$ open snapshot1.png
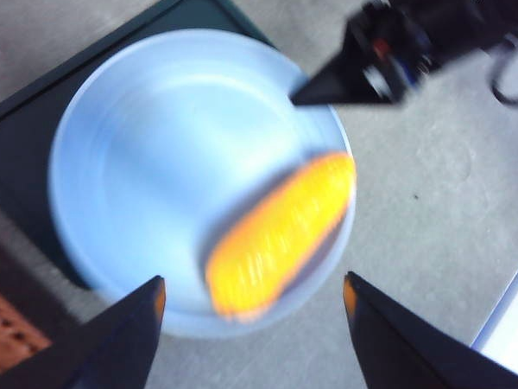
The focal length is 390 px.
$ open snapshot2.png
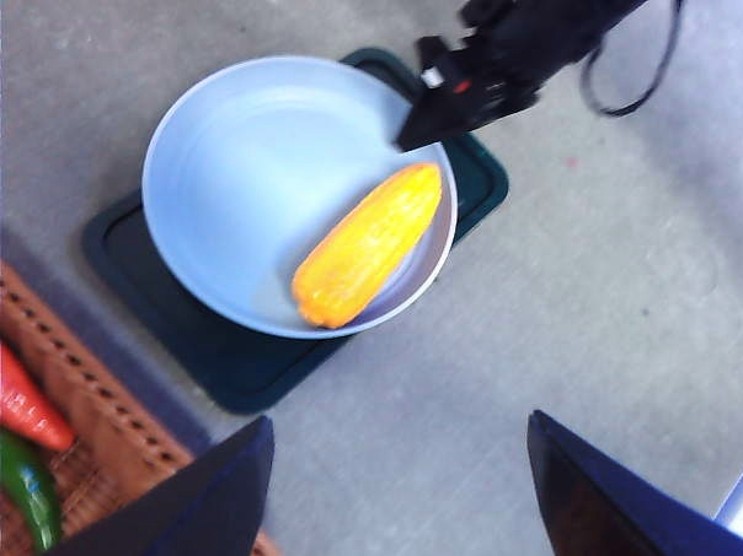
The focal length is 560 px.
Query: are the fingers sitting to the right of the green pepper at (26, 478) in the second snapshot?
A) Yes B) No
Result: A
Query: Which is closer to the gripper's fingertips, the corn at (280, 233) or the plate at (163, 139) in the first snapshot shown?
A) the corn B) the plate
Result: A
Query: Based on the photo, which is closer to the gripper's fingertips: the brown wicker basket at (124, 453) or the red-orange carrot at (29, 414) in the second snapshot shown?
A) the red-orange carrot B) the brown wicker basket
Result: B
